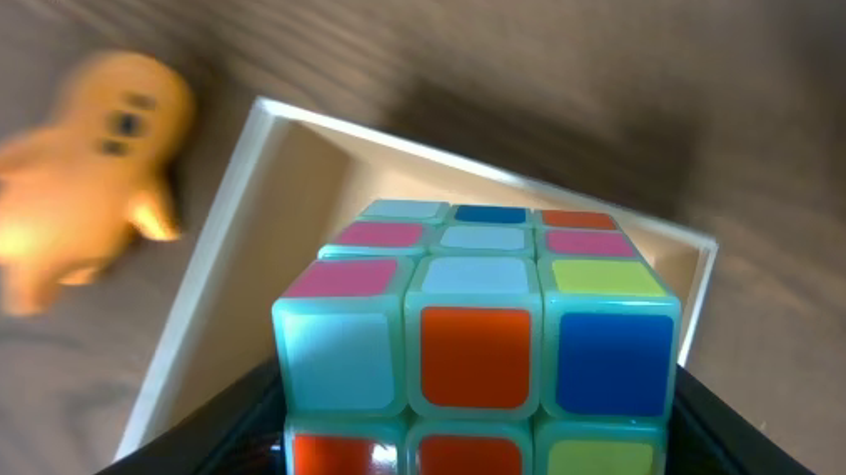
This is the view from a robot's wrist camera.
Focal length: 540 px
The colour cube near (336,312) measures 1.8 cm across.
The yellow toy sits 27.9 cm from the camera.
